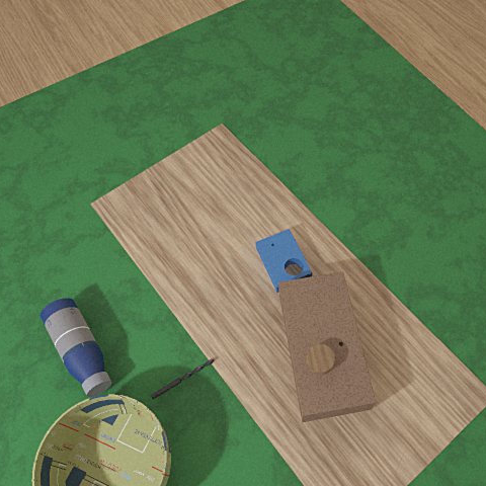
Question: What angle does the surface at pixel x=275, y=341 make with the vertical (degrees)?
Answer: 90°.

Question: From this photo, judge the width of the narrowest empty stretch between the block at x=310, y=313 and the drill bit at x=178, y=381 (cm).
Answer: 9.2cm.

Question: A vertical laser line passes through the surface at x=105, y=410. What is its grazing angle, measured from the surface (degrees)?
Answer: 13°.

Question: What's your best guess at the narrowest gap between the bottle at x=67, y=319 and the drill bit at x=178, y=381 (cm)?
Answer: 4.8cm.

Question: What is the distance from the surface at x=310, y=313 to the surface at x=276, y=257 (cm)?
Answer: 10.0cm.

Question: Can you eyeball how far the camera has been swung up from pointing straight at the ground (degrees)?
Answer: 29°.

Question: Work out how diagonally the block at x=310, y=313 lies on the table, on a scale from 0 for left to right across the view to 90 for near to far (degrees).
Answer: 83°.

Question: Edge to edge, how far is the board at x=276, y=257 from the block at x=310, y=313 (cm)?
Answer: 0.5cm.

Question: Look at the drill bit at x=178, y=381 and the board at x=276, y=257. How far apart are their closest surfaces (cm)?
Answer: 11.7cm.

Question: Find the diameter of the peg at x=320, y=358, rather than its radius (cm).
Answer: 3.2cm.

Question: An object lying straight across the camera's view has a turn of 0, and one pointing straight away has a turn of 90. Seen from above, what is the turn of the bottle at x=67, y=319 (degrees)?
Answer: 57°.

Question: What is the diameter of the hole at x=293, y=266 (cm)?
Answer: 2.5cm.

